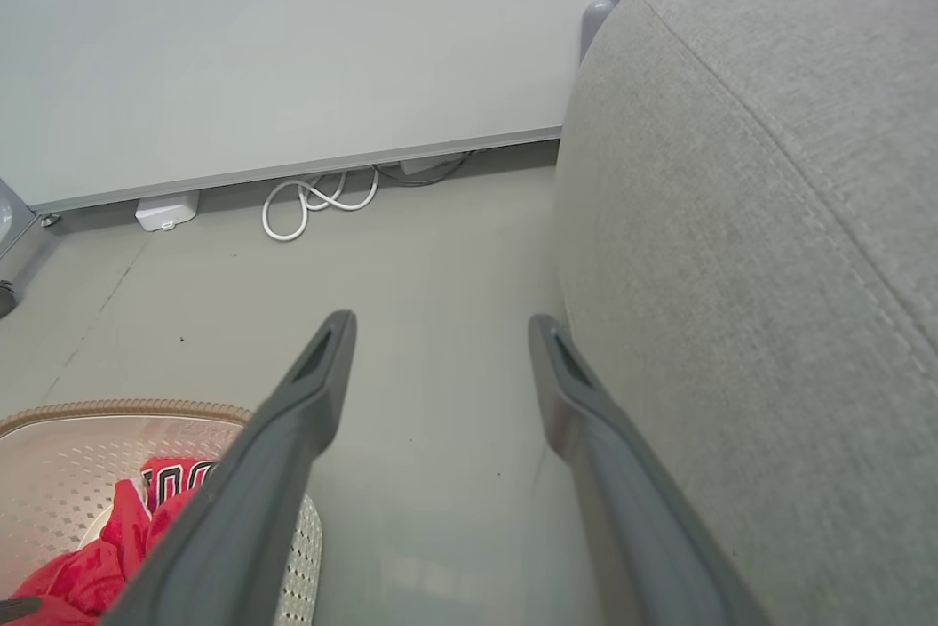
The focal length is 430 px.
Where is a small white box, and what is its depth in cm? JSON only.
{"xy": [166, 212], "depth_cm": 74.4}
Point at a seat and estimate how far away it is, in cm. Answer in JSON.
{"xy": [769, 252], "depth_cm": 13.6}
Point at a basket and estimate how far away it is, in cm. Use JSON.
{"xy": [101, 406], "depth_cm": 33.1}
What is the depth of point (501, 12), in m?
0.531
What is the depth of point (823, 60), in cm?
15.6
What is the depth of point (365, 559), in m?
0.383
